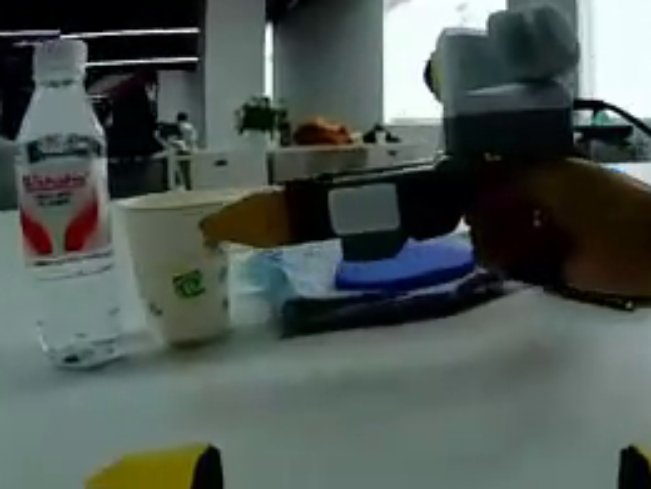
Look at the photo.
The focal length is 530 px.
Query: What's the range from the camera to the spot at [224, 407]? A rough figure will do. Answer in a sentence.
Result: It's 0.24 meters away.
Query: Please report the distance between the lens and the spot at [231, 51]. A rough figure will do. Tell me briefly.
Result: About 5.88 meters.
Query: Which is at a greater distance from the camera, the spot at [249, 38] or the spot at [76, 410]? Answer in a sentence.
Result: That's the spot at [249, 38].
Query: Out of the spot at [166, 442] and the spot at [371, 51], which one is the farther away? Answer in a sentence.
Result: The spot at [371, 51] is the farther one.
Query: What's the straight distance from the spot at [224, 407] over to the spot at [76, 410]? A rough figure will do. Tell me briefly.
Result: Straight line: 0.08 meters.
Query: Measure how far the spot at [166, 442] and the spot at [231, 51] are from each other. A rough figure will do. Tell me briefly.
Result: Roughly 6.21 meters.
